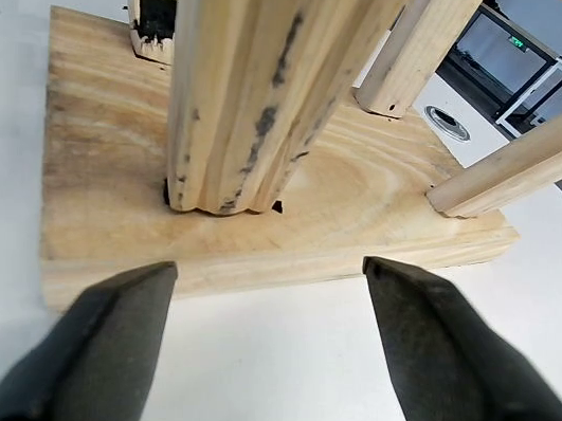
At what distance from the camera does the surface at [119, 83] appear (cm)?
roughly 15.9 centimeters
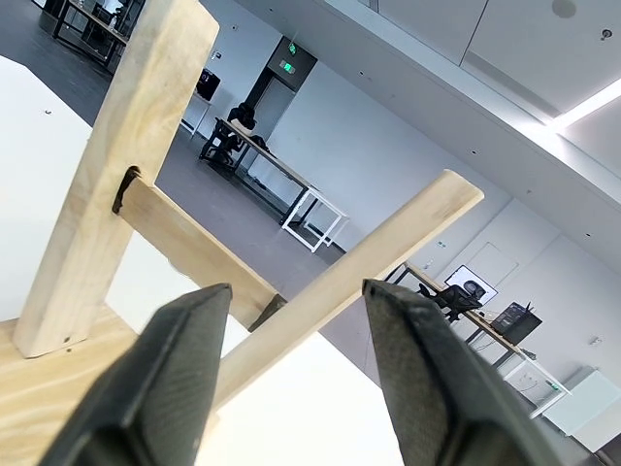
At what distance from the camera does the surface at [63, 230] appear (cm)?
roughly 17.0 centimeters
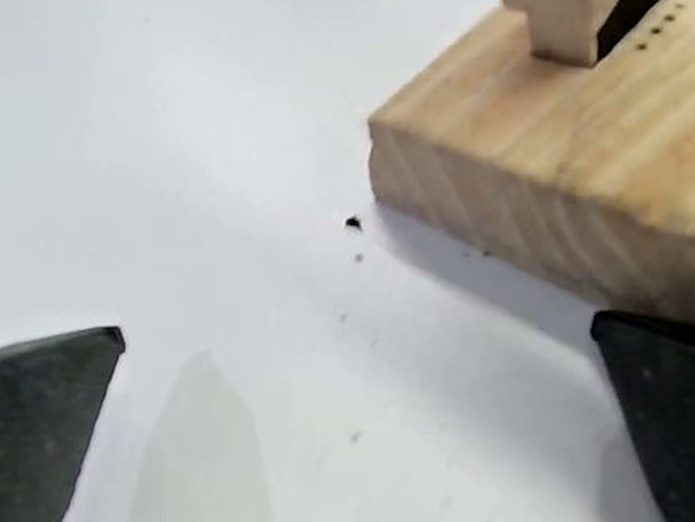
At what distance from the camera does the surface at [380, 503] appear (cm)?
roughly 8.8 centimeters
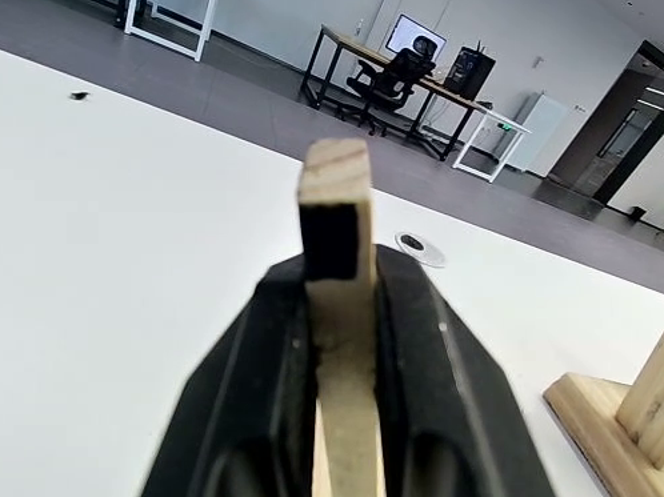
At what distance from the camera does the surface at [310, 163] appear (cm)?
roughly 7.6 centimeters
